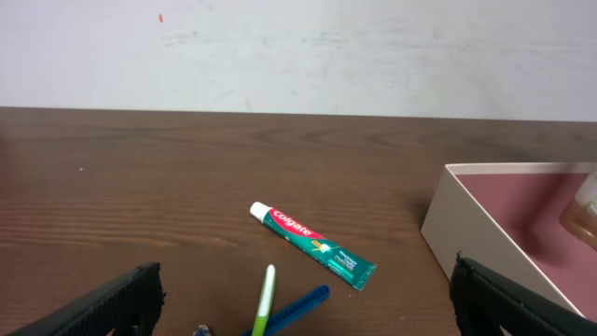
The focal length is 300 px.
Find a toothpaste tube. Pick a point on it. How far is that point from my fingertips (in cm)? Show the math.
Where the fingertips would meet: at (297, 275), depth ~ 9.5 cm
Toothpaste tube: at (339, 259), depth ~ 28.9 cm
Forward = object depth - fingertip depth = 28.9 - 9.5 = 19.4 cm
Right of the fingertips ~ 3.8 cm
Down from the fingertips ~ 5.3 cm
Straight-line distance = sqrt(forward**2 + right**2 + down**2) = sqrt(19.4**2 + 3.8**2 + 5.3**2) = 20.5 cm
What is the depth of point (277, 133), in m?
0.53
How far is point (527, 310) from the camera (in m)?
0.06
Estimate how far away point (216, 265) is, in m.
0.29
